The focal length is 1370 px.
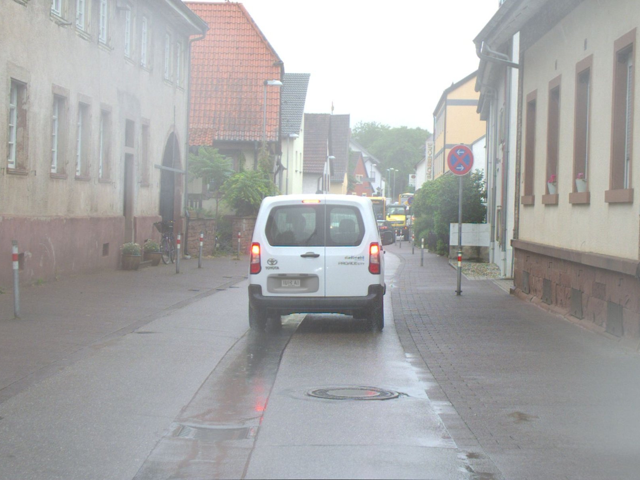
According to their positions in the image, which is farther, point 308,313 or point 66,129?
point 66,129

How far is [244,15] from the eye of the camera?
184 ft

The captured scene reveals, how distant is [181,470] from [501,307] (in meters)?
15.2

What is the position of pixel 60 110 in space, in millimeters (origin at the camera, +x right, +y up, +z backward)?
(-4791, 2376, -25270)

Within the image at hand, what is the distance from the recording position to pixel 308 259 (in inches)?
680

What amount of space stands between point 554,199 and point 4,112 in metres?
9.22

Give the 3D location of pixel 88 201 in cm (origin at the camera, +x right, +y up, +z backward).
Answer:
(-467, 77, -2763)

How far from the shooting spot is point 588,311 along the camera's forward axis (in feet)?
64.6

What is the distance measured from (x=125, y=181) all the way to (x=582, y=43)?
13411 mm

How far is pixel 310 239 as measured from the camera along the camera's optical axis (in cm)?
1733

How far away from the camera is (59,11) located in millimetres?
25264

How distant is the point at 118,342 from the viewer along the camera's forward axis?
1538cm

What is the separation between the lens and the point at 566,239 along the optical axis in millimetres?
22007

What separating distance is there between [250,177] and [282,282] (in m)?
32.7

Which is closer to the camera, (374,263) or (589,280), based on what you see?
(374,263)

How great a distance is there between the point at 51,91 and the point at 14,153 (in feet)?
7.94

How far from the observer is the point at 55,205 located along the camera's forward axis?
25090mm

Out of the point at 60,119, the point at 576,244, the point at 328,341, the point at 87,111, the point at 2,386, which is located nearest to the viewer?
the point at 2,386

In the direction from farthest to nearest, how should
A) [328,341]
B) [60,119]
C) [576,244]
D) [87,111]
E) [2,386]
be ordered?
1. [87,111]
2. [60,119]
3. [576,244]
4. [328,341]
5. [2,386]

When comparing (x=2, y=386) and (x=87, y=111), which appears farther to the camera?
(x=87, y=111)

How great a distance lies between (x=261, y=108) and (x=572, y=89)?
3207 centimetres

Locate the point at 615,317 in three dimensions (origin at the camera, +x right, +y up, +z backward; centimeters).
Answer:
(378, -98, -1755)

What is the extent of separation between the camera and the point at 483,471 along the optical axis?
330 inches
